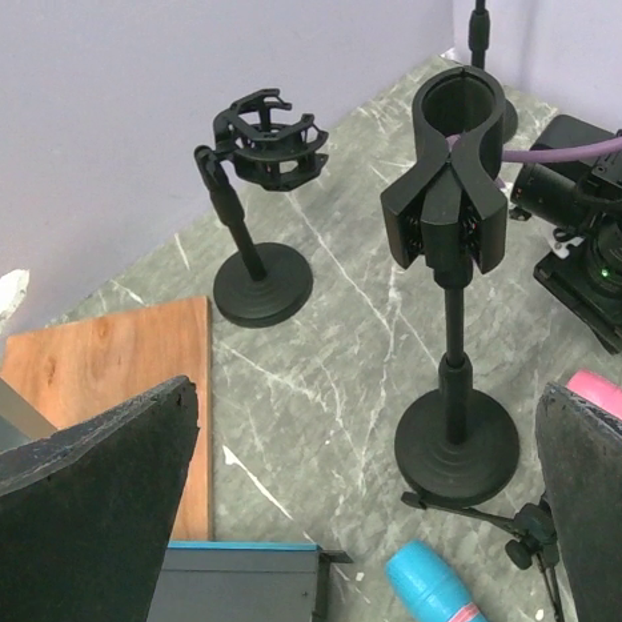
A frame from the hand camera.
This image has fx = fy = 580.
Query: How far are the tips of the gripper jaws from the stand at <453, 401>, in cm? Format: JSON
Result: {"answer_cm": 29.3}
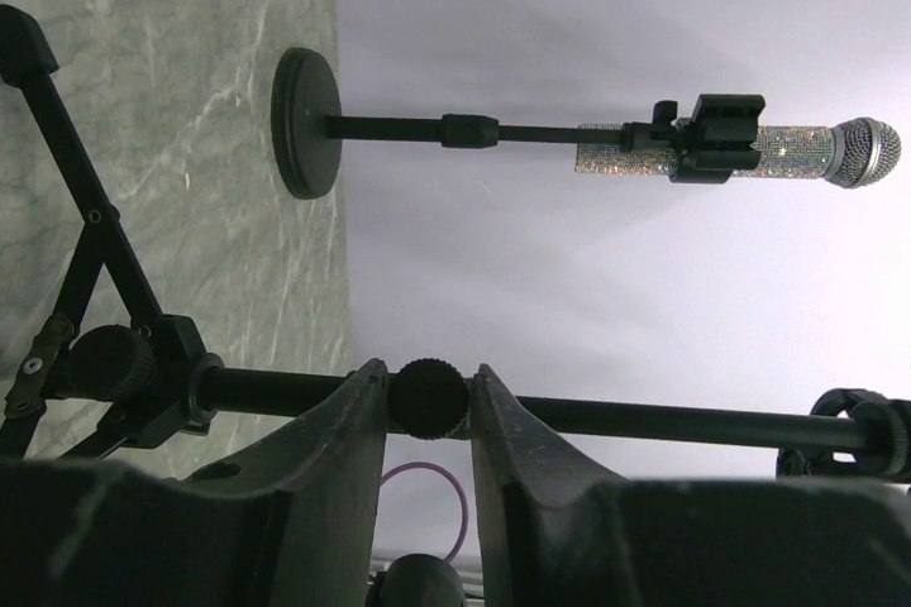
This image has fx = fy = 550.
Query: How far are the tips of the gripper jaws from the little round knob at <429, 397>, in cm? Format: JSON
Result: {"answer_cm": 0.9}
